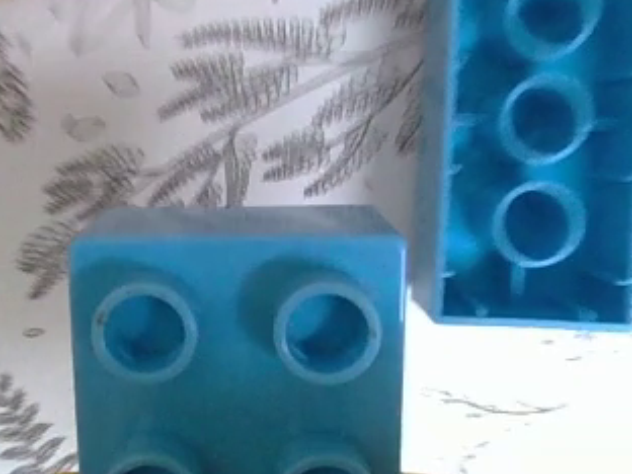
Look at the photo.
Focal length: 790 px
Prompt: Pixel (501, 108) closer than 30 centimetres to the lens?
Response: yes

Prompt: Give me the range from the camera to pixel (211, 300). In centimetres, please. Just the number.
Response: 7.2

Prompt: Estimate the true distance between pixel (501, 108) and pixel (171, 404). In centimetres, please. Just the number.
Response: 7.5

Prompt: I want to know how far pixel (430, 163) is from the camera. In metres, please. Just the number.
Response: 0.134

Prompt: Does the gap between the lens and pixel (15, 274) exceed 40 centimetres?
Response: no

